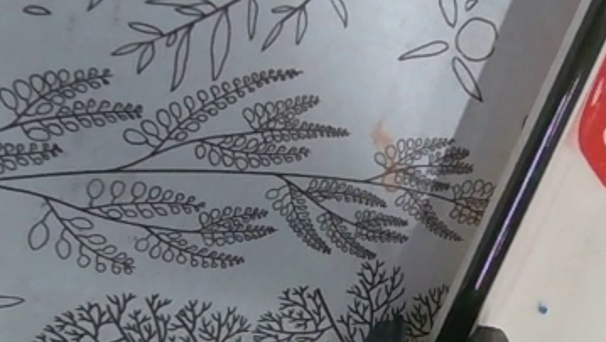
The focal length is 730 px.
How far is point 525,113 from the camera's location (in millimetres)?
138

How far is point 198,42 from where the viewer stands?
0.12m

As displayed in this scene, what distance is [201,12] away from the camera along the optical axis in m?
0.12

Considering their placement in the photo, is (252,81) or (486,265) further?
(486,265)

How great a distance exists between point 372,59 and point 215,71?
2.6cm

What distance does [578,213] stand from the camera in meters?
0.15

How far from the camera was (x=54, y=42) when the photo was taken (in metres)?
0.11

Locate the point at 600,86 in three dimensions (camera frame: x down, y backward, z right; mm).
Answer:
(-17, -139, 59)

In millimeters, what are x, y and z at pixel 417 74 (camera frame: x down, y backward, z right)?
(-17, -129, 20)

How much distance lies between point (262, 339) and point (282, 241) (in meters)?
0.02

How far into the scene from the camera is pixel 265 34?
0.12m

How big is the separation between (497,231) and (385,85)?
0.132 ft

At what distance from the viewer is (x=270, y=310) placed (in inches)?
5.46

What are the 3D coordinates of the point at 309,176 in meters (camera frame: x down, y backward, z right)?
(0.001, -0.130, 0.002)

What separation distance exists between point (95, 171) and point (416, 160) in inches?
2.13

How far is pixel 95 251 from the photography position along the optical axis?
4.94 inches

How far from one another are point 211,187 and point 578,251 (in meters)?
0.08

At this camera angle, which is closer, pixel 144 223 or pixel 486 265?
pixel 144 223

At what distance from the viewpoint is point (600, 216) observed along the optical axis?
15.3 centimetres
